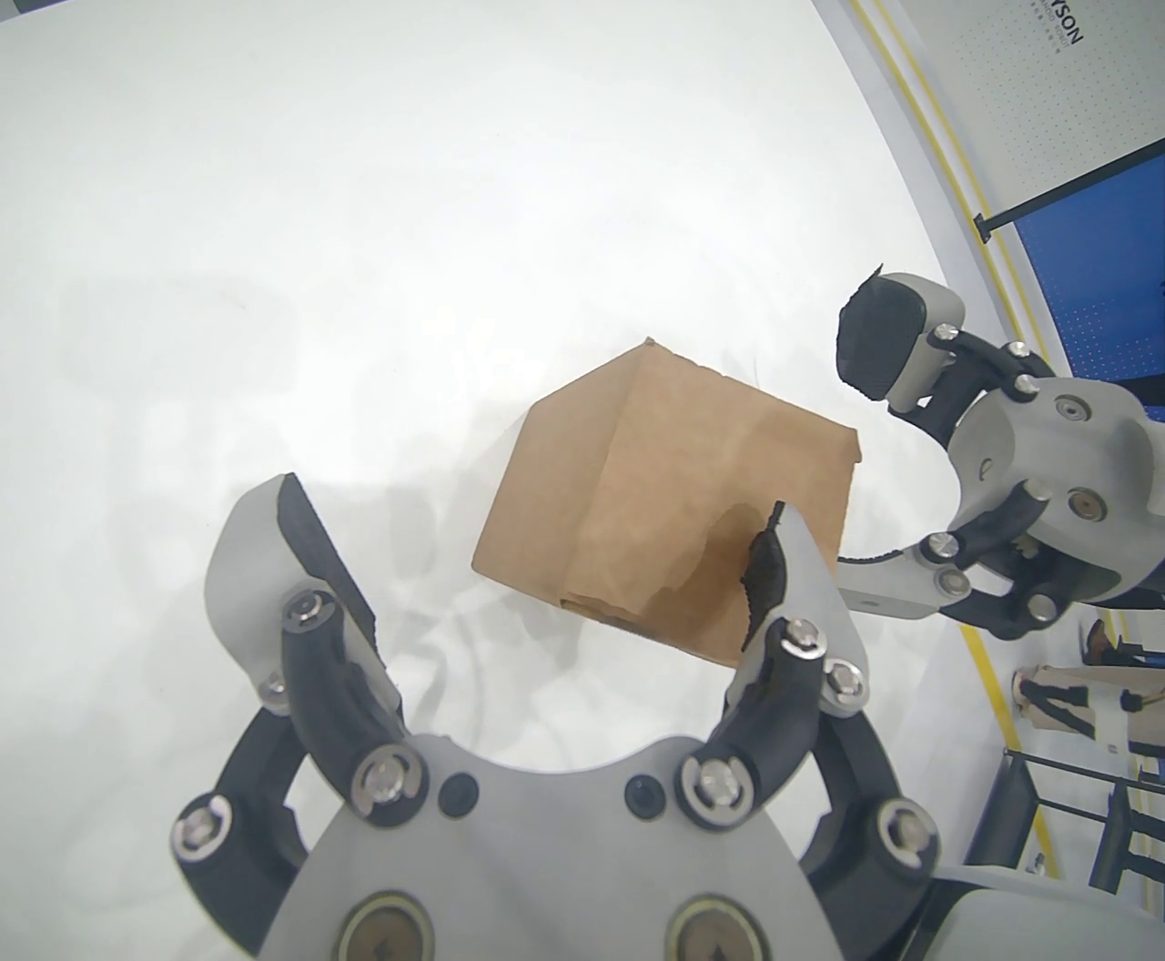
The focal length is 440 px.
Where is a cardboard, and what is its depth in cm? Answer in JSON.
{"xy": [641, 481], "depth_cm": 11.3}
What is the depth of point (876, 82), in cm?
177.1
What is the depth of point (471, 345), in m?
0.19
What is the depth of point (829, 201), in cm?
33.5
